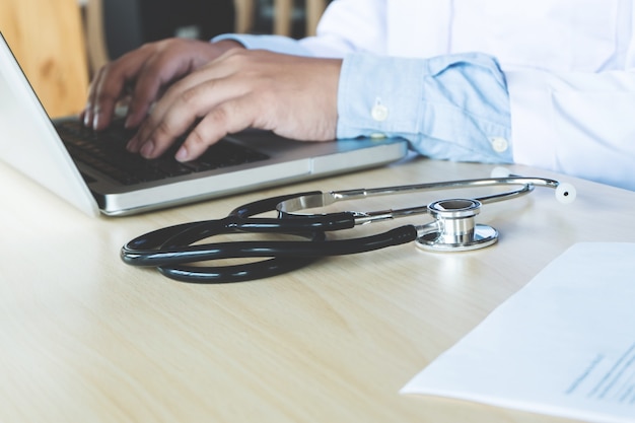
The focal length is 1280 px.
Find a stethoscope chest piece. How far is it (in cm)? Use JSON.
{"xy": [455, 227], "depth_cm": 79.4}
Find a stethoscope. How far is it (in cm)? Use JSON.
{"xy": [315, 227], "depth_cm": 78.2}
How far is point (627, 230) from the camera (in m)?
0.816
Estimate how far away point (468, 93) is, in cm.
100.7
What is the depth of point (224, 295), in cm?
74.8
